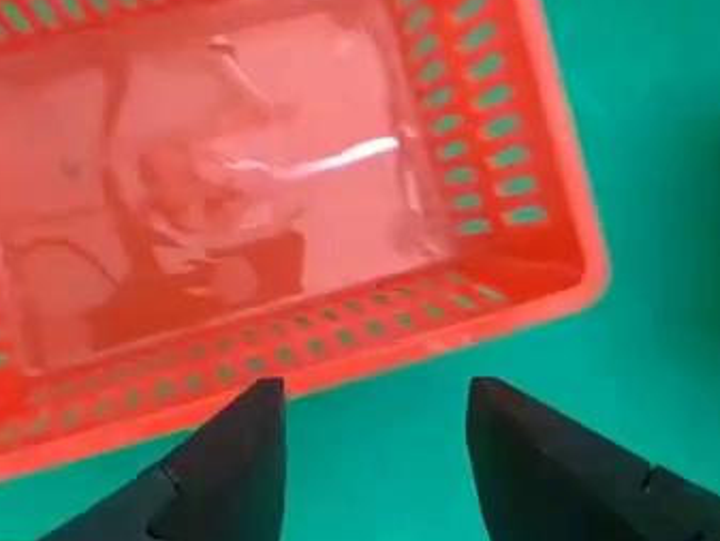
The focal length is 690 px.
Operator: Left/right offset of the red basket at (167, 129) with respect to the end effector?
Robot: I'd say 5.4 centimetres left.
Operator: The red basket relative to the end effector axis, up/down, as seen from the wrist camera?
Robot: Roughly 2.7 centimetres up.
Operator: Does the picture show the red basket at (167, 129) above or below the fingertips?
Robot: In the picture, the red basket at (167, 129) is above the fingertips.
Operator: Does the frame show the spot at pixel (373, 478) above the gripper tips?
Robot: No.
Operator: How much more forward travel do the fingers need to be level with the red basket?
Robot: About 11.4 centimetres, forward only.
